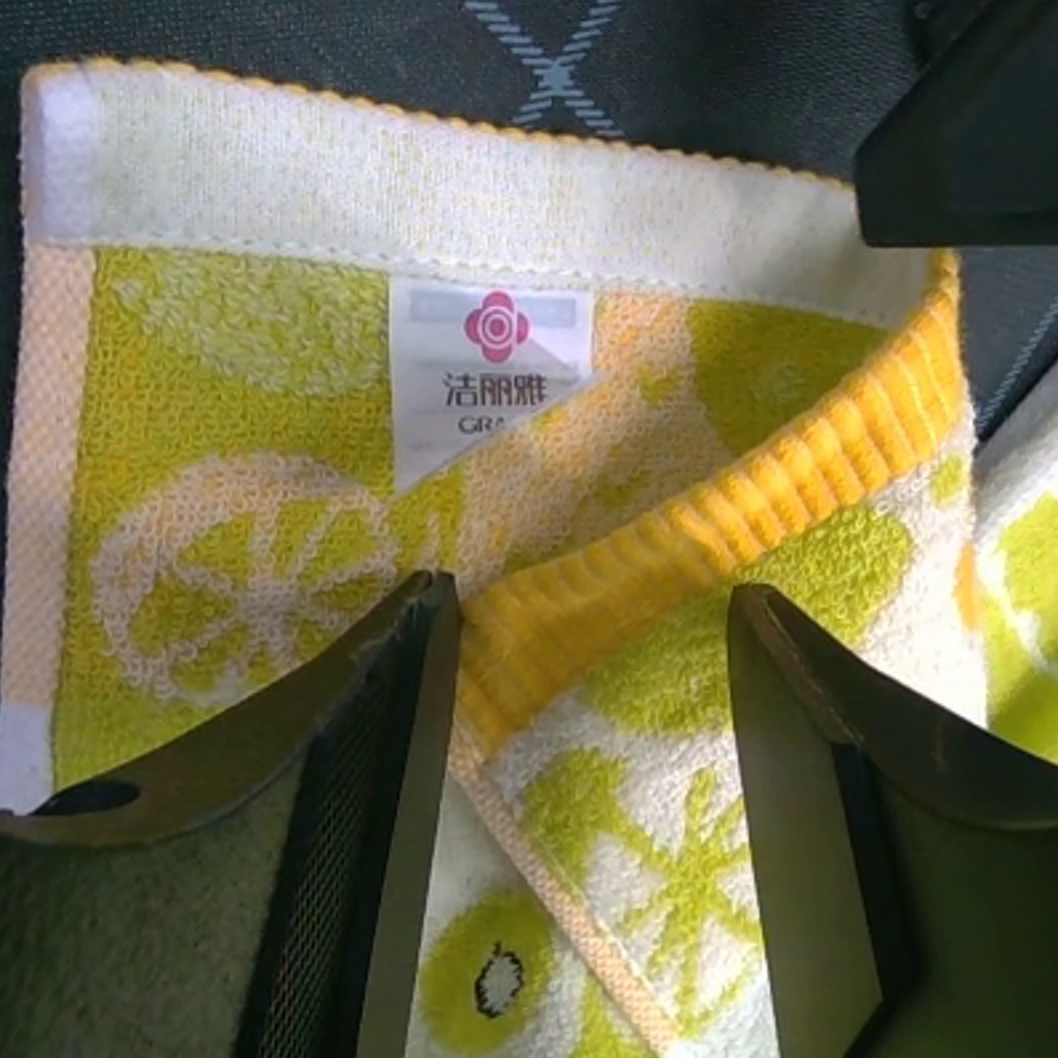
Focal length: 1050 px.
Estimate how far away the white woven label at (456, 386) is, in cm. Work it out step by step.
Real size ≈ 2.7 cm
Endpoints: (393, 384), (574, 392)
Apparent size = √((574 − 393)² + (392 − 384)²) = 181 px
Depth = focal length × real size ÷ apparent size = 1050 × 2.7 ÷ 181 = 15.7 cm
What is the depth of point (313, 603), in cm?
14.2
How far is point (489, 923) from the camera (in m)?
0.159
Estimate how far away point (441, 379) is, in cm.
14.3
